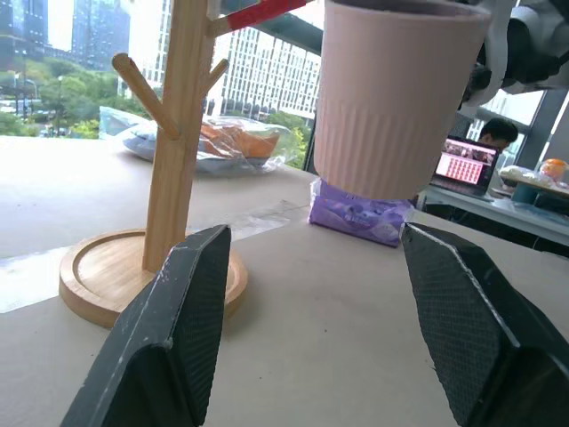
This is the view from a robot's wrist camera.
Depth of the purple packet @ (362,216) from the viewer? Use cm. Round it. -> 46 cm
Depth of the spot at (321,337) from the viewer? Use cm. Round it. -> 24 cm
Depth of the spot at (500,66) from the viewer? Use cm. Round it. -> 26 cm
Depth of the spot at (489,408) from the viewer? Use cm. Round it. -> 6 cm
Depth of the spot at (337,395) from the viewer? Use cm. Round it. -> 19 cm
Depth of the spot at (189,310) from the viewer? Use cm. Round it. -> 7 cm
